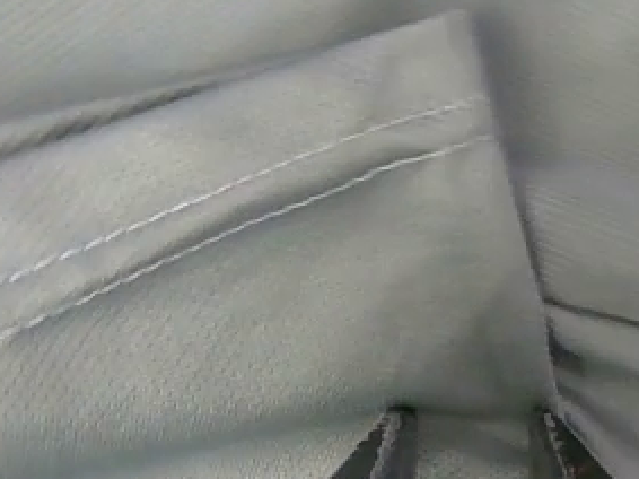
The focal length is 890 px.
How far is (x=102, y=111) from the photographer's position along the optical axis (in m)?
0.15

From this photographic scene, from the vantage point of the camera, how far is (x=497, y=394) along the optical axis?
0.486 feet

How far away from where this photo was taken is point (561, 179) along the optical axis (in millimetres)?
143

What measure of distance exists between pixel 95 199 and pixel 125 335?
22 millimetres

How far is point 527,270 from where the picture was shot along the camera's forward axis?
0.463 feet

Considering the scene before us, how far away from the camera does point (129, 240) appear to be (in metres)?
0.15

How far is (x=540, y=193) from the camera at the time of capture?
14.2 centimetres

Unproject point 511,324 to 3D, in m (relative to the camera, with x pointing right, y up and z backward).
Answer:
(0.032, -0.014, -0.144)

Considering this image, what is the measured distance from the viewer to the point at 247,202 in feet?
0.48

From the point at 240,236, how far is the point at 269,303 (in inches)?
0.46

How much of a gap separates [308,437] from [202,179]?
0.05 meters

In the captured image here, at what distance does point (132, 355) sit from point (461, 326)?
0.05 meters

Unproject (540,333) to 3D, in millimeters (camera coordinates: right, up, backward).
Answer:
(37, -15, -143)

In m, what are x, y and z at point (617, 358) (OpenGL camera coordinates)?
(0.051, -0.020, -0.146)

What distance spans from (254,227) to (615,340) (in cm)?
6.3

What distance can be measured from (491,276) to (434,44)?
38 millimetres

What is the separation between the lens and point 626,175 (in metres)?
0.14

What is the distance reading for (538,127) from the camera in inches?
5.67
